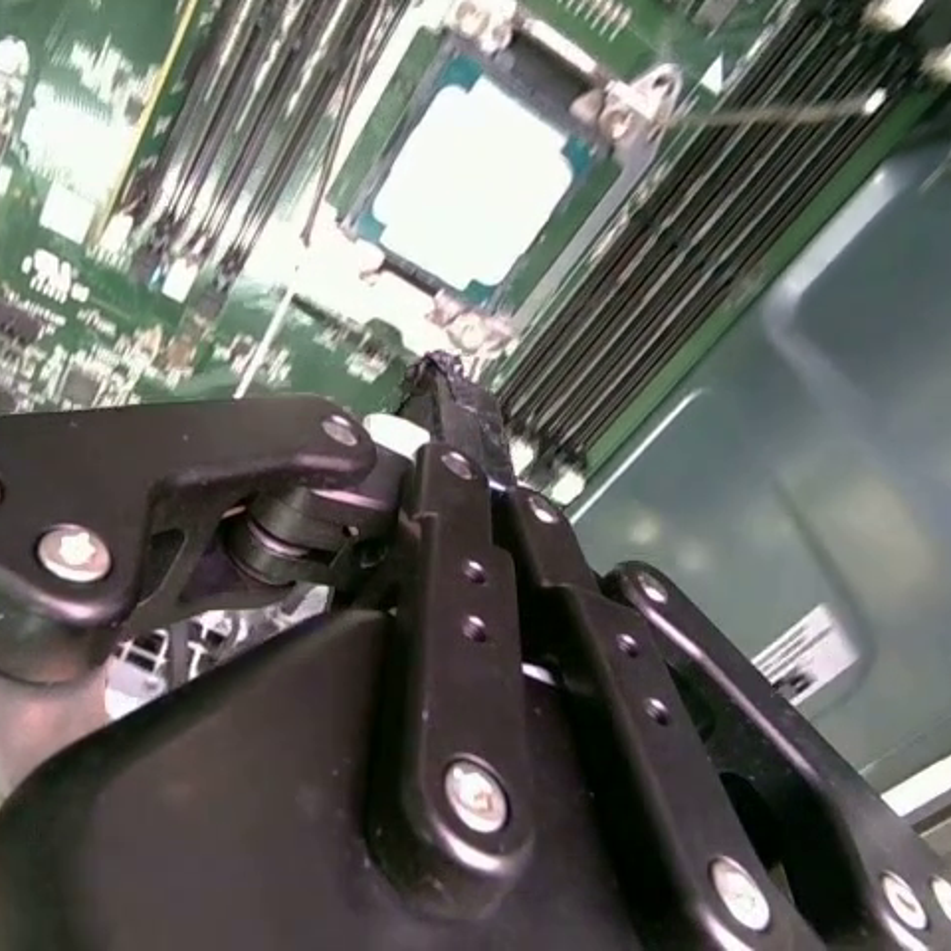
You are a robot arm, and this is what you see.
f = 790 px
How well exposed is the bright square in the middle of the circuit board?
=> It is overexposed, so it looks almost pure white with no surface detail.
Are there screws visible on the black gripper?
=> Yes, there are several.
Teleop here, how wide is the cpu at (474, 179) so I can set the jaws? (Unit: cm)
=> approx. 4.3 cm
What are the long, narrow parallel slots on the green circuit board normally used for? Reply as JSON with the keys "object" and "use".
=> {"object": "memory slots", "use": "holding RAM modules and connecting them to the board"}
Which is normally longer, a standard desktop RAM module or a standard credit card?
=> A standard desktop RAM module is longer than a credit card.
